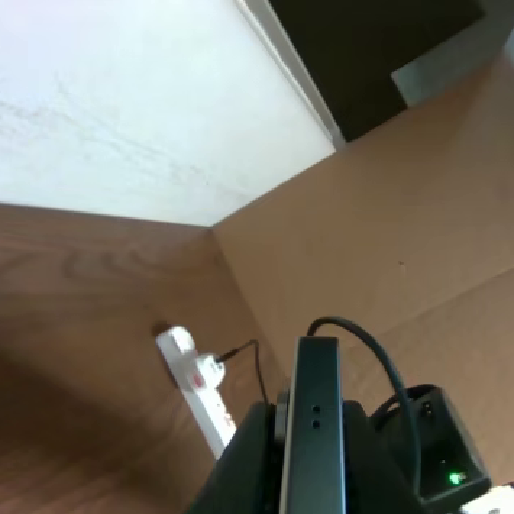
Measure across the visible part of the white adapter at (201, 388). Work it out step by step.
True size: about 6.4 cm
Edge pixels: (184, 397), (224, 377)
Apparent size = sqrt((224 - 184)^2 + (397 - 377)^2) = 45 px
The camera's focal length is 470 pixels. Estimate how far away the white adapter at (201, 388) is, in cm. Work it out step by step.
Distance = focal length * true size / apparent size = 470 * 6.4 / 45 = 66.8 cm
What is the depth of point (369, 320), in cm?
104.9
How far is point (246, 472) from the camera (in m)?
0.07
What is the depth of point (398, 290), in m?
1.03
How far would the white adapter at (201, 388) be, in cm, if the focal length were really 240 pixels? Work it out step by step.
Distance = focal length * true size / apparent size = 240 * 6.4 / 45 = 34.1 cm
